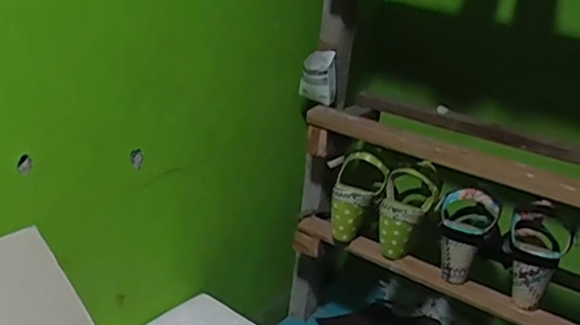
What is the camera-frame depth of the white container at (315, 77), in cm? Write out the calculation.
Edges: (324, 50), (324, 105)
Real span across the line of sight ≈ 8.9 cm
Apparent span = 105 − 50 = 55 px
Focal length ≈ 570 px
Distance from the camera = focal length × real span / apparent span = 570 × 8.9 / 55 = 92.2 cm
